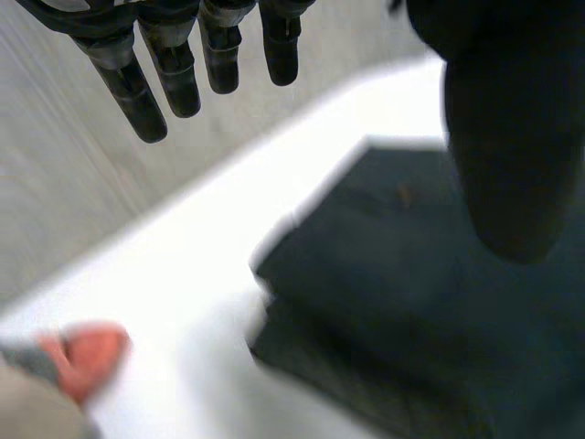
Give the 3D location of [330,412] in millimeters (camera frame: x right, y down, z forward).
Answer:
(22, 112, 210)

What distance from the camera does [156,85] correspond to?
0.610 m

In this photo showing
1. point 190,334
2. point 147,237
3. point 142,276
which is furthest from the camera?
point 147,237

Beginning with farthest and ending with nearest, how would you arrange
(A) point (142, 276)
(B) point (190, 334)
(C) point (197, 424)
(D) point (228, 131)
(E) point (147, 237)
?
1. (D) point (228, 131)
2. (E) point (147, 237)
3. (A) point (142, 276)
4. (B) point (190, 334)
5. (C) point (197, 424)

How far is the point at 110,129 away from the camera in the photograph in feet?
1.906

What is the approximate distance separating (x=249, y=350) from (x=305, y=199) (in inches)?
8.66

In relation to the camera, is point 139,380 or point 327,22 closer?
point 139,380

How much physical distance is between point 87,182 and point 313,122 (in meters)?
0.431

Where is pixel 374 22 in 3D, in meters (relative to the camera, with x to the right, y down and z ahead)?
(0.207, -0.512, 0.910)

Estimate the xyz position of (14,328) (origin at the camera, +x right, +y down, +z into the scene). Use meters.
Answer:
(-0.373, 0.142, 0.475)

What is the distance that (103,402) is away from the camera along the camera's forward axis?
28.3 centimetres

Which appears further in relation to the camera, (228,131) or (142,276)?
(228,131)

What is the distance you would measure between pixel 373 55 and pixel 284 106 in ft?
1.067

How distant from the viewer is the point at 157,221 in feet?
1.983

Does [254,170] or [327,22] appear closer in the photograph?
[254,170]

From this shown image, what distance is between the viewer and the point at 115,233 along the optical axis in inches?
24.09

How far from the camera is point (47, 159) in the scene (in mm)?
534

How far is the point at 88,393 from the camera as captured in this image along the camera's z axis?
0.887ft

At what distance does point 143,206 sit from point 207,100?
229 mm

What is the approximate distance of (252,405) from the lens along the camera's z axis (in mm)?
233

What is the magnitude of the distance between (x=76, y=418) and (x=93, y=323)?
184mm

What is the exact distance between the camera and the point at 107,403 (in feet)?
0.921

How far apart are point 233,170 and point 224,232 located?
24.6cm
